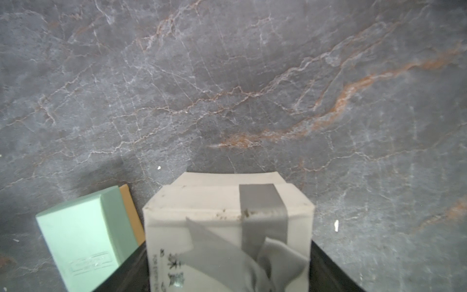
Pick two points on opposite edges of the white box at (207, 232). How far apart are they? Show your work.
Real size ≈ 7.0 cm
Edge pixels: (145, 232), (312, 232)
Size in pixels = 312 − 145 = 167 px
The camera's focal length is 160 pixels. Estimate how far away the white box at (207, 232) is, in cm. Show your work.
Depth = focal length × real size ÷ size in pixels = 160 × 7.0 ÷ 167 = 6.7 cm
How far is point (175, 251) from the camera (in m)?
0.068
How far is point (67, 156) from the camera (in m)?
0.133
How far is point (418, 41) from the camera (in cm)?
10.7
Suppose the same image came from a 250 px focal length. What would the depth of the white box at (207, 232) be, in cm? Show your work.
Depth = focal length × real size ÷ size in pixels = 250 × 7.0 ÷ 167 = 10.5 cm
